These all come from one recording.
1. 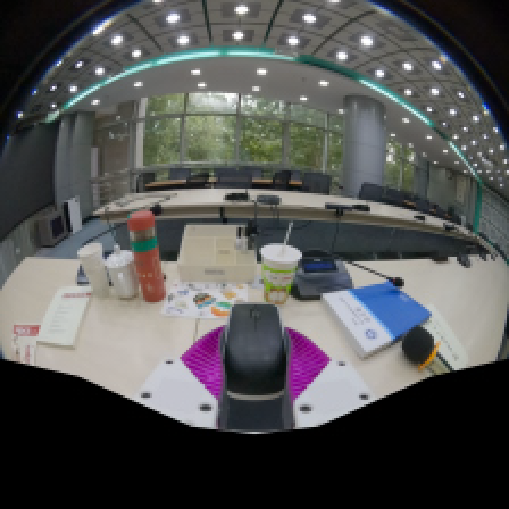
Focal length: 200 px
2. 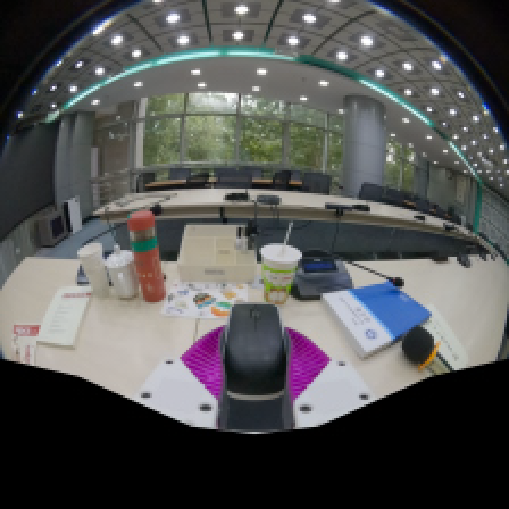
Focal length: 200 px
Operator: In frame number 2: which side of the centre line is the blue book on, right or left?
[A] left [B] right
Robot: B
